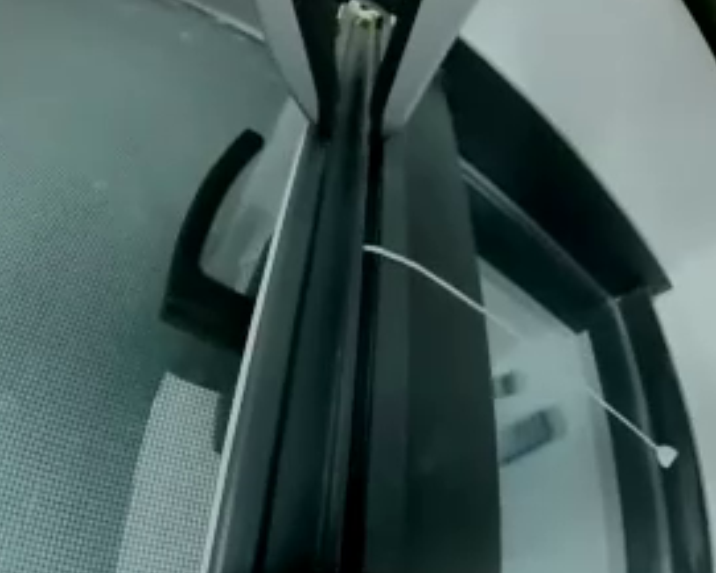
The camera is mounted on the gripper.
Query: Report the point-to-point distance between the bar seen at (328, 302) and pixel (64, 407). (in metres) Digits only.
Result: 0.116
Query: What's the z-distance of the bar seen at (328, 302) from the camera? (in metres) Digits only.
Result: 0.134
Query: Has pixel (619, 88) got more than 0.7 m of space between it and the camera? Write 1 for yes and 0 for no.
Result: 0
